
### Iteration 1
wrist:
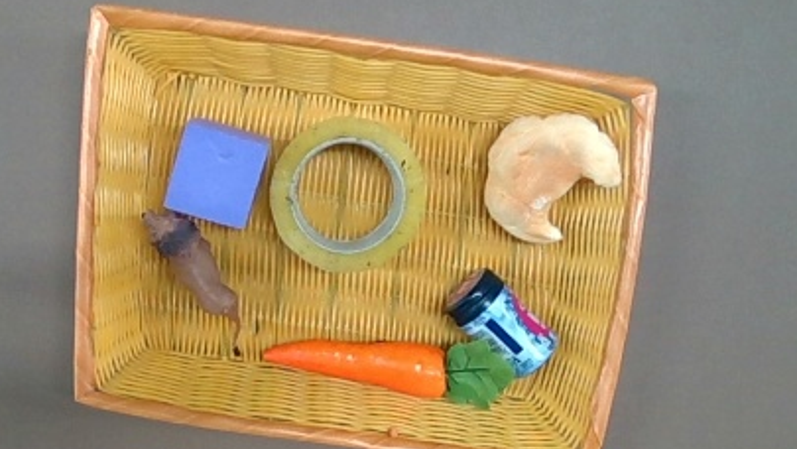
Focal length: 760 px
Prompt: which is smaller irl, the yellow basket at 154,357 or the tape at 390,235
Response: tape

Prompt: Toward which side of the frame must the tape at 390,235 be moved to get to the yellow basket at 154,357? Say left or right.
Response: left

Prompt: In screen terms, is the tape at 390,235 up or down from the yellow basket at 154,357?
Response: up


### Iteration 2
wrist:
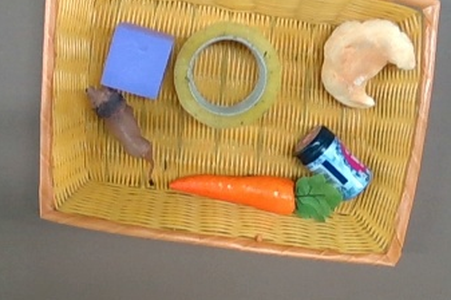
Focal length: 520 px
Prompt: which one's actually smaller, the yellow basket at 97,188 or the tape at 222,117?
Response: tape

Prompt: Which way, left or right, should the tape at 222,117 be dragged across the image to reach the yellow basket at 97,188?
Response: left

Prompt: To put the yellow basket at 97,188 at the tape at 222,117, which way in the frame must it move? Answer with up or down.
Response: up

